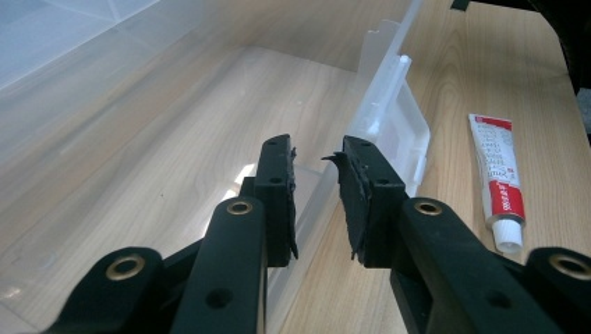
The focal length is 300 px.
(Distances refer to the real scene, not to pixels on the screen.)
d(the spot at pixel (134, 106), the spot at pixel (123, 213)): 11.5 cm
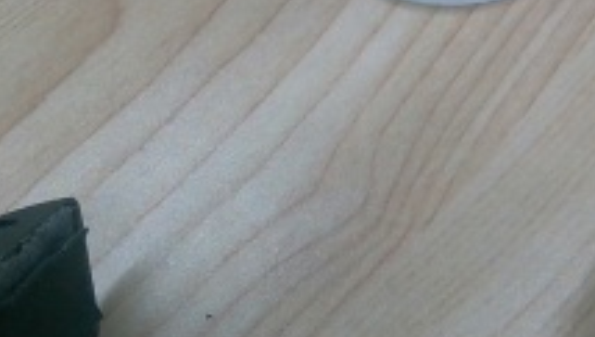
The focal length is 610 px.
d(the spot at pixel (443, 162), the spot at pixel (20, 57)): 8.5 cm
